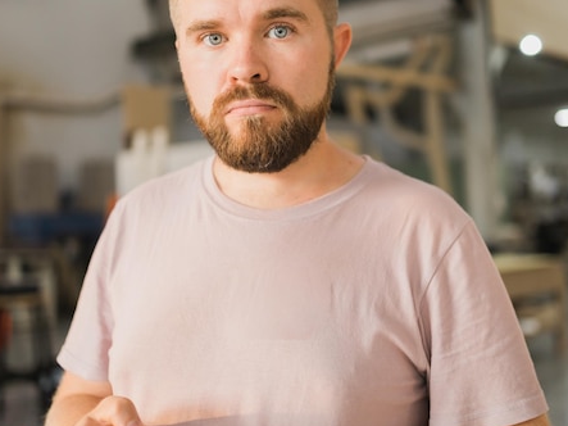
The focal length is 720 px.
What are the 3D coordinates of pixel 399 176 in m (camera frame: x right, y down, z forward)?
(0.19, -0.06, 1.20)

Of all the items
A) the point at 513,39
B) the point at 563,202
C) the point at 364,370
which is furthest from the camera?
the point at 563,202

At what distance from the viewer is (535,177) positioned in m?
19.2

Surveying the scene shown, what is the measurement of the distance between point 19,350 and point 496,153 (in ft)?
19.1

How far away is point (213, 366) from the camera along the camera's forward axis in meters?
1.09

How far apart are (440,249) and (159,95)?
9.45 m

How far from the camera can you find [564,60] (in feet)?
33.7

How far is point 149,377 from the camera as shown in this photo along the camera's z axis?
1134mm

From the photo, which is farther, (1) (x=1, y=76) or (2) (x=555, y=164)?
(2) (x=555, y=164)

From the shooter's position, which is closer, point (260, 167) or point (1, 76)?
point (260, 167)

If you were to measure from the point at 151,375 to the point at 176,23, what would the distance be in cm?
56

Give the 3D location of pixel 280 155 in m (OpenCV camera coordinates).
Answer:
(-0.01, -0.09, 1.12)

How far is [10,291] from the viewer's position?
17.0 feet

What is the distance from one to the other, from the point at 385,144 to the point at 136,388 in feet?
27.7

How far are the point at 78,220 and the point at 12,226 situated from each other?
0.95 m

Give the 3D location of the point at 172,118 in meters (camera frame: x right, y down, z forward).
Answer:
(-1.71, -1.45, 11.05)

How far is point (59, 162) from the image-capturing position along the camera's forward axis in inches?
452

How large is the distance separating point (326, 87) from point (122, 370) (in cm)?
56

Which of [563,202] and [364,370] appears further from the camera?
[563,202]

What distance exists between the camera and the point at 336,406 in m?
1.03

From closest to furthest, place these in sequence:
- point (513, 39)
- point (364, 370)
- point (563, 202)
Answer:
point (364, 370) → point (513, 39) → point (563, 202)

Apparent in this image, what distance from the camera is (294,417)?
1043mm

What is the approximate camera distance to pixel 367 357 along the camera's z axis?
3.44 feet
